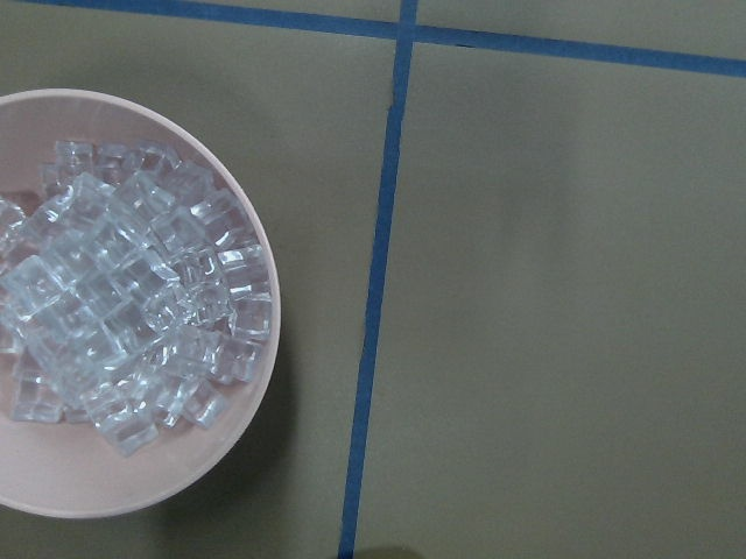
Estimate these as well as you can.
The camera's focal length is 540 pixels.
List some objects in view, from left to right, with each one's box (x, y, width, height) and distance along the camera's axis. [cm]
- pink bowl: [0, 90, 280, 428]; 29.2 cm
- clear plastic cube: [0, 255, 63, 64]; 28.2 cm
- clear plastic cube: [10, 380, 54, 43]; 30.8 cm
- clear plastic cube: [36, 291, 61, 48]; 28.7 cm
- clear plastic cube: [43, 232, 53, 57]; 28.4 cm
- clear plastic cube: [55, 141, 39, 31]; 29.2 cm
- clear plastic cube: [73, 270, 56, 47]; 28.6 cm
- clear plastic cube: [99, 410, 60, 47]; 30.3 cm
- clear plastic cube: [103, 300, 59, 55]; 29.0 cm
- clear plastic cube: [113, 172, 62, 50]; 28.5 cm
- clear plastic cube: [122, 141, 59, 35]; 28.8 cm
- clear plastic cube: [143, 284, 56, 50]; 29.1 cm
- clear plastic cube: [152, 206, 55, 51]; 28.7 cm
- clear plastic cube: [162, 161, 54, 46]; 28.6 cm
- clear plastic cube: [183, 380, 45, 49]; 30.3 cm
- clear plastic cube: [188, 282, 45, 44]; 29.2 cm
- clear plastic cube: [191, 190, 65, 60]; 28.7 cm
- clear plastic cube: [212, 334, 49, 48]; 29.9 cm
- clear plastic cube: [218, 245, 52, 55]; 29.0 cm
- clear plastic cube: [230, 298, 43, 43]; 29.4 cm

